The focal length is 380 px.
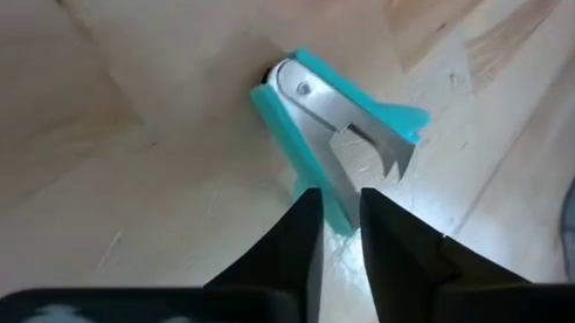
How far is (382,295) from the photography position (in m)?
0.086

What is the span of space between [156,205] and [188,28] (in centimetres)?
4.5

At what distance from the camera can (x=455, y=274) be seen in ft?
0.197

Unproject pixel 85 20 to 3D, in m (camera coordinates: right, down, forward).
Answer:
(-0.042, -0.030, 0.081)

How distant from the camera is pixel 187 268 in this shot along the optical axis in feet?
0.355

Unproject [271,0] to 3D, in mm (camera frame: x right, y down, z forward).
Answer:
(-4, -46, 107)

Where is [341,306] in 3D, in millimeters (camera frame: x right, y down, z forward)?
(22, 58, 154)

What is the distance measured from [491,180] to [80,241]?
0.215 m

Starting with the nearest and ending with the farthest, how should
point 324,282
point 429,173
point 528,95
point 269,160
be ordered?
point 269,160 < point 324,282 < point 429,173 < point 528,95

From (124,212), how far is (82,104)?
0.027 m

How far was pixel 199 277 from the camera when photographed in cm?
11.1

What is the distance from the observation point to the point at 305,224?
3.21 inches

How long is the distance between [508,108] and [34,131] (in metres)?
0.232

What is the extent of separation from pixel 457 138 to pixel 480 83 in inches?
1.31

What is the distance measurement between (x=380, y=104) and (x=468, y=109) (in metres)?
0.100

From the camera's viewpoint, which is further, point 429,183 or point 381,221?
point 429,183

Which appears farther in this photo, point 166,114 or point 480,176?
point 480,176

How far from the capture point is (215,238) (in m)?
0.112

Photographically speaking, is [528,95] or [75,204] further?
[528,95]

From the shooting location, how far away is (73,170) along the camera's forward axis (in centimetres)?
8.6

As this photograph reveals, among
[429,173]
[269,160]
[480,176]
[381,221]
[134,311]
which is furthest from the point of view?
[480,176]

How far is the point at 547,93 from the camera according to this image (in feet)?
0.832

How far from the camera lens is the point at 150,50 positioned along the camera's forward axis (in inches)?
3.57
